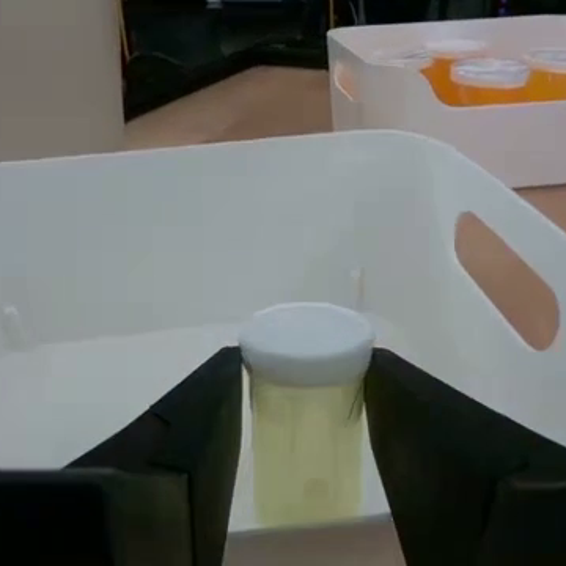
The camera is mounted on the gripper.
Q: In a selfie-style mirrored version of this photo, is the white plastic bin at (538,142) on the left side? Format: JSON
A: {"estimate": "yes"}
Q: If this photo were flipped horizontally, which side would the white plastic bin at (538,142) be on, right or left? Format: JSON
A: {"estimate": "left"}
